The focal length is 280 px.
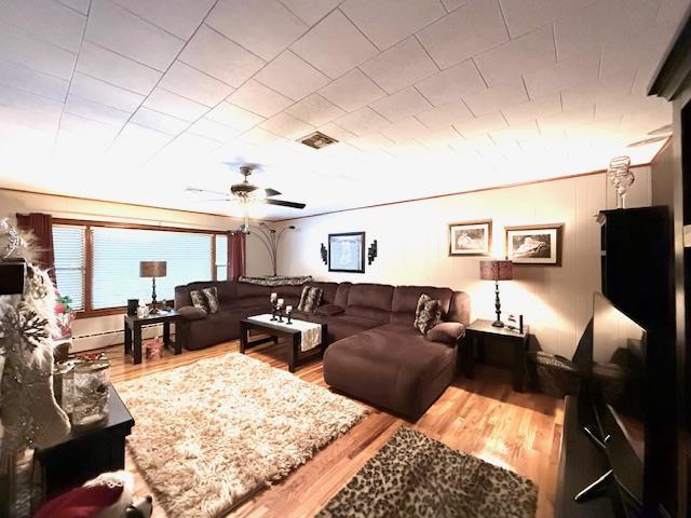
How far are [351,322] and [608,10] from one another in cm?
373

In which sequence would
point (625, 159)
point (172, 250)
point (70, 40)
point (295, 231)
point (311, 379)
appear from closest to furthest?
point (70, 40) < point (625, 159) < point (311, 379) < point (172, 250) < point (295, 231)

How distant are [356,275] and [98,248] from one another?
165 inches

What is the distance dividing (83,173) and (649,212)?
4.86 metres

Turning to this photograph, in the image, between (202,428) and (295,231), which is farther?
(295,231)

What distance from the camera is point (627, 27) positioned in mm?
1108

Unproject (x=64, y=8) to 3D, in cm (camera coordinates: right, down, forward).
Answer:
(-103, -92, 101)

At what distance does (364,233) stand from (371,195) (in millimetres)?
1037

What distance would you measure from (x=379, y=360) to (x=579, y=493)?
1.55m

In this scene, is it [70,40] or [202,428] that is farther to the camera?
[202,428]

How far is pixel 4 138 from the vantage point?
6.87ft

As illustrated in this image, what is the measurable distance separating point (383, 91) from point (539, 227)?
275 cm

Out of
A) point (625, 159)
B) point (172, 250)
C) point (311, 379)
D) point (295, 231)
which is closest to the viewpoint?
point (625, 159)

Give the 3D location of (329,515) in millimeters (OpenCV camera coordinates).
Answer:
(-83, 1360, 1469)

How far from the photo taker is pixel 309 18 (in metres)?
1.07

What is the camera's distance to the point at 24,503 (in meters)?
1.17

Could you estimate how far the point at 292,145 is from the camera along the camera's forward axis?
7.41 ft

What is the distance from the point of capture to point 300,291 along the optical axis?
5617 mm

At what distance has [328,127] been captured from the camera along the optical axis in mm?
1963

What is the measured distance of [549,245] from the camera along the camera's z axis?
3.20m

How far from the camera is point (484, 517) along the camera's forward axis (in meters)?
1.49

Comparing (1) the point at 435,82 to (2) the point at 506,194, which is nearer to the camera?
(1) the point at 435,82

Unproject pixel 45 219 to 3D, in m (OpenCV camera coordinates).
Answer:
(-4.06, -0.53, 3.76)
